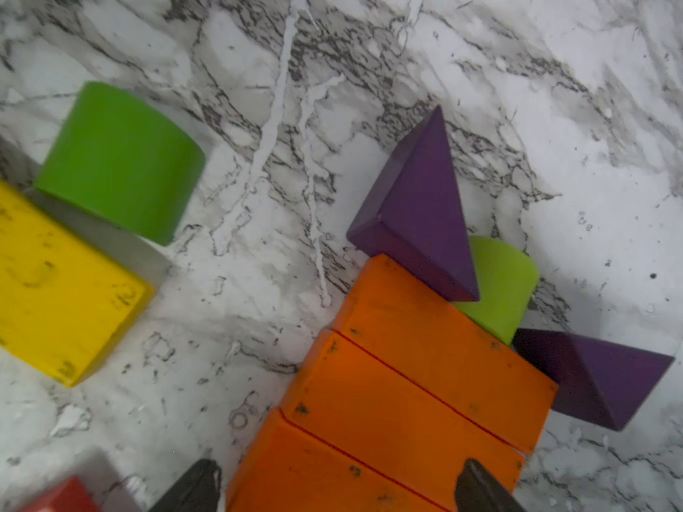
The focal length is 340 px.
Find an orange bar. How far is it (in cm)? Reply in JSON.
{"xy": [393, 316], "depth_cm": 11.2}
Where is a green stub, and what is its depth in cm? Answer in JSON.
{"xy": [125, 165], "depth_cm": 8.9}
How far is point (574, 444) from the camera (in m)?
0.153
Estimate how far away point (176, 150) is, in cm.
9.6
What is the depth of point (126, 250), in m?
0.102
